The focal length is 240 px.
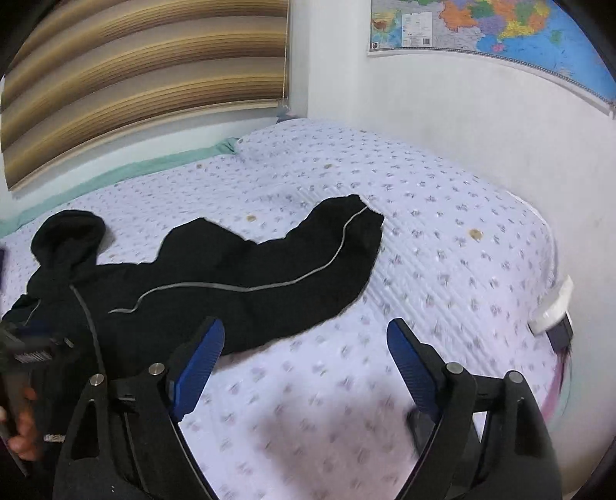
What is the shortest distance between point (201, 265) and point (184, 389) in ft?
0.885

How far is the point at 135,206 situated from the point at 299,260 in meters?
0.573

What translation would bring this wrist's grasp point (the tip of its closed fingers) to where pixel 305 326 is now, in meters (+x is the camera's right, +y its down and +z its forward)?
(-0.003, 0.053, 0.170)

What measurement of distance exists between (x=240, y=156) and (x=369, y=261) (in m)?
0.650

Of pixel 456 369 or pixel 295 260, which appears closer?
pixel 456 369

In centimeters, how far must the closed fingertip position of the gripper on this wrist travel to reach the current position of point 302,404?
16.1

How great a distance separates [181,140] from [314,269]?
80.8cm

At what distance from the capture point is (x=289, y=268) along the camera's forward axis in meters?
0.344

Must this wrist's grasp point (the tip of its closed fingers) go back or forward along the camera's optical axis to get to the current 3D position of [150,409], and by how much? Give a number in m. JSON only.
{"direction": "back", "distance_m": 0.080}

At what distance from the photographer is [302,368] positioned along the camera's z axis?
10.40 inches

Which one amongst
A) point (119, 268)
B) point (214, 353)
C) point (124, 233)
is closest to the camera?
point (214, 353)

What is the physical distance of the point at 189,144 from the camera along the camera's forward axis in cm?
78.6

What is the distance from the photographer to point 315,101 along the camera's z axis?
2.496 ft

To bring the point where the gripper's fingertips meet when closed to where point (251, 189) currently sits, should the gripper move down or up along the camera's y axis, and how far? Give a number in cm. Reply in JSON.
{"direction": "up", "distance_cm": 22.1}

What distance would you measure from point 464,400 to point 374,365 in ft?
0.766

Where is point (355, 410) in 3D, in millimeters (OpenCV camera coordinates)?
(53, 168, 219)

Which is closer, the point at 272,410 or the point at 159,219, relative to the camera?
the point at 272,410

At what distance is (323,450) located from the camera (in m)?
0.184

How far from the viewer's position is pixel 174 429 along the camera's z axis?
0.045 m

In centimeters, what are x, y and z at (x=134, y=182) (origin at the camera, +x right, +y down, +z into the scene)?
(-64.2, -27.8, 68.1)

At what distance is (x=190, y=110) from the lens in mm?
674

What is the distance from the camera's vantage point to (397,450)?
0.176 metres

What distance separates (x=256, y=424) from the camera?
0.205 m

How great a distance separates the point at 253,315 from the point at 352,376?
14.3 cm

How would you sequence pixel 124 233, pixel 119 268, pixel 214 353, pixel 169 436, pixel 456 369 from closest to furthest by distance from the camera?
pixel 169 436 → pixel 456 369 → pixel 214 353 → pixel 119 268 → pixel 124 233

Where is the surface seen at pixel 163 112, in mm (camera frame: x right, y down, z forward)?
(-521, -527, 629)

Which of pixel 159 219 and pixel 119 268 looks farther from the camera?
pixel 159 219
